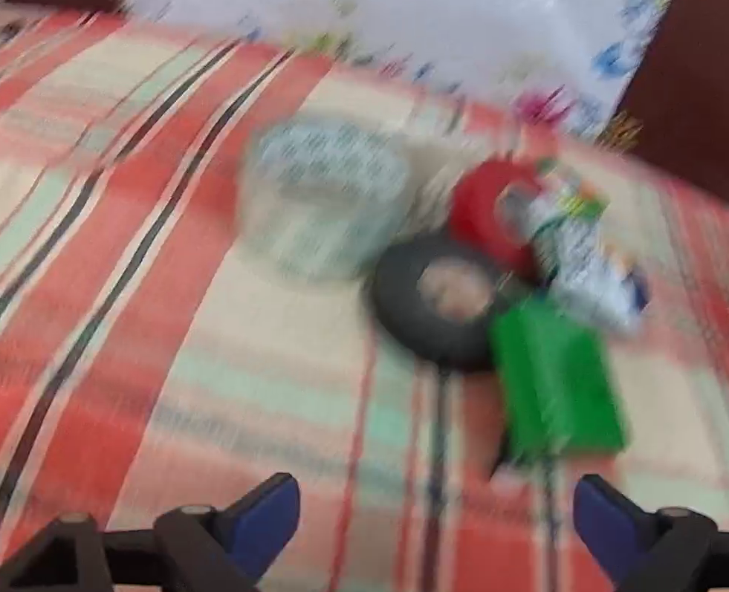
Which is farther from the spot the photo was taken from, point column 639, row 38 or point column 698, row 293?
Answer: point column 639, row 38
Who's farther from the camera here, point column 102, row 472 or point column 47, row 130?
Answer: point column 47, row 130
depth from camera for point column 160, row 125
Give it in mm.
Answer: about 313 millimeters
